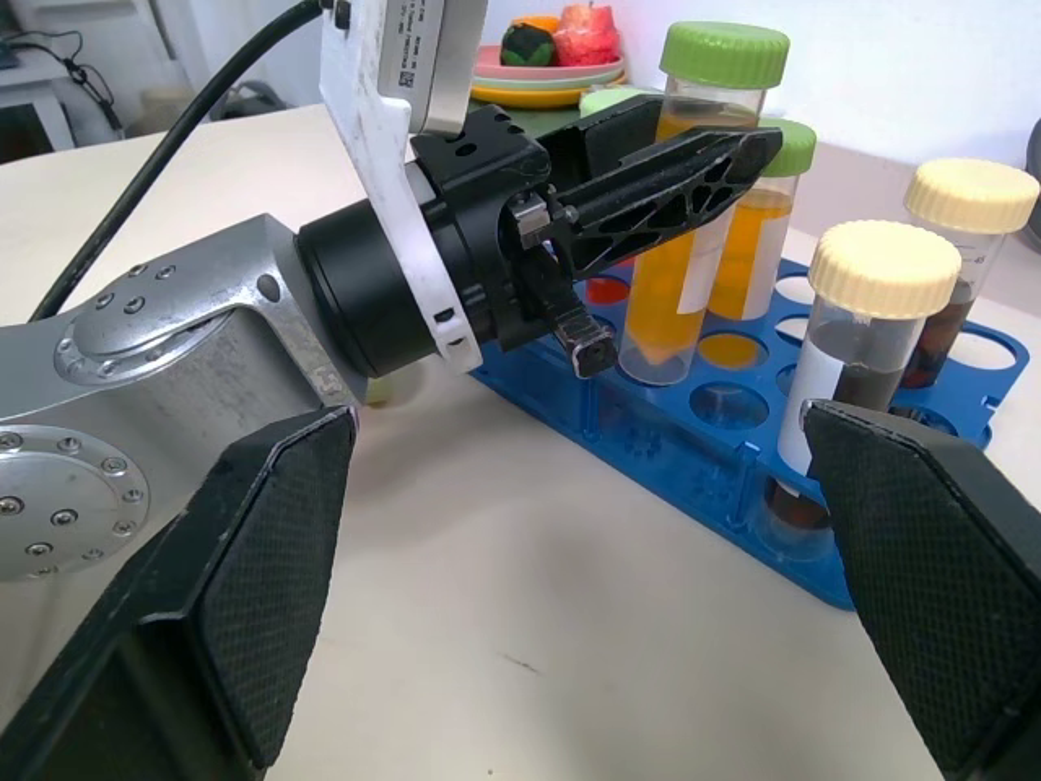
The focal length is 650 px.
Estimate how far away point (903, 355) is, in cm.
17.6
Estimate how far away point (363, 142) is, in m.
0.149
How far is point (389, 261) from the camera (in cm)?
16.8
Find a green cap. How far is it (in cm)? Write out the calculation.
Pixel: (709, 52)
Edges: (665, 46), (784, 63)
Apparent size = sqrt((784 - 665)^2 + (63 - 46)^2) = 120 px
Actual size ≈ 3.4 cm
Distance from the camera = focal length * actual size / apparent size = 650 * 3.4 / 120 = 18.4 cm
